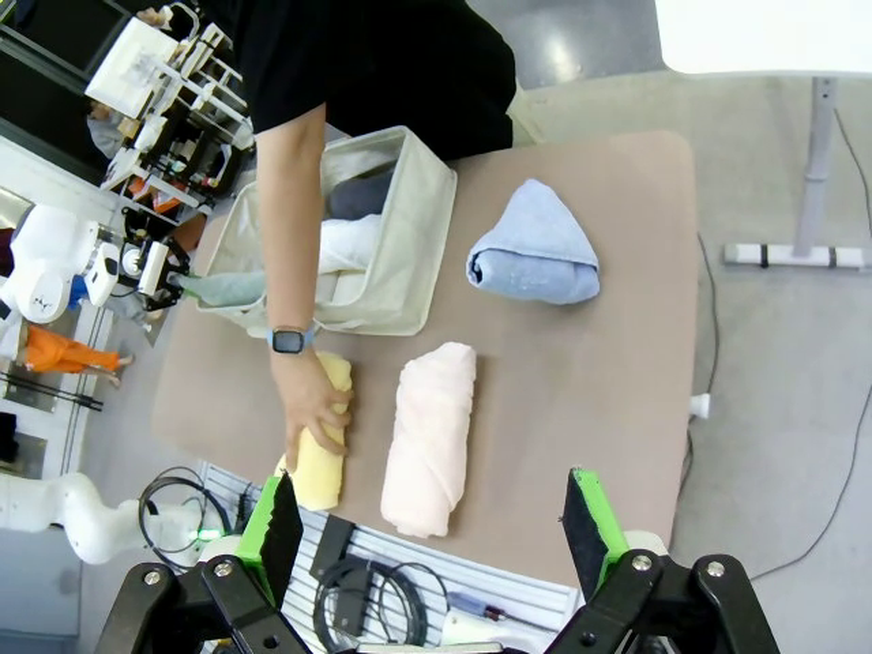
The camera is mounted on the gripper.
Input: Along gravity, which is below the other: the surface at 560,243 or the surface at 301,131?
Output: The surface at 560,243.
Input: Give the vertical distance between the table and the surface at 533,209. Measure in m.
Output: Approximately 0.068 metres.
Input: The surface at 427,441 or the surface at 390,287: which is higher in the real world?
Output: The surface at 390,287.
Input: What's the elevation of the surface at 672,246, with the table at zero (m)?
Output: Approximately 0.000 metres.
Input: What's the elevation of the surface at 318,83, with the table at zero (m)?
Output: Approximately 0.312 metres.
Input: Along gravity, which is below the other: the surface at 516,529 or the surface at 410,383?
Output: The surface at 516,529.
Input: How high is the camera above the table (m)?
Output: Approximately 0.561 metres.
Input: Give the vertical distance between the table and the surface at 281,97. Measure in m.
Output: Approximately 0.333 metres.
